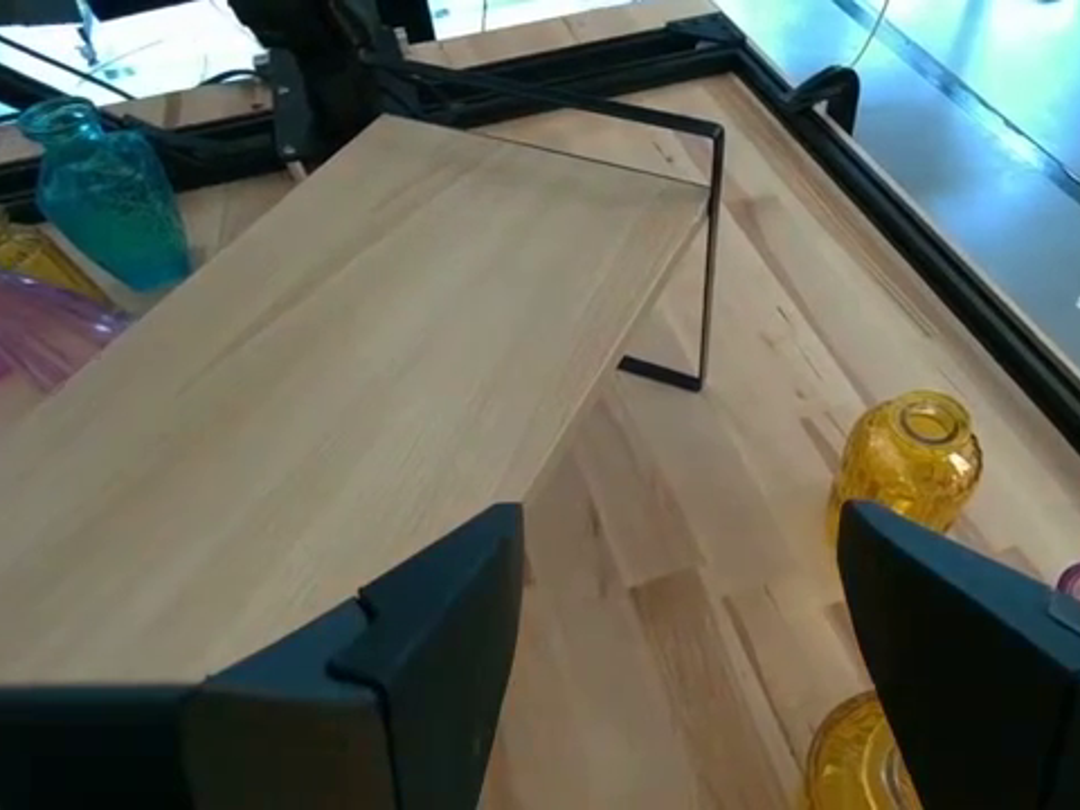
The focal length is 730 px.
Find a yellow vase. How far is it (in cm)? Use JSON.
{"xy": [912, 460], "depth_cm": 32.3}
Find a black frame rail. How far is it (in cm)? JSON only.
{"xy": [698, 48], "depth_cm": 71.2}
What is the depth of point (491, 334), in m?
0.298
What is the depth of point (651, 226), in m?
0.337
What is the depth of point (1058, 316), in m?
1.653
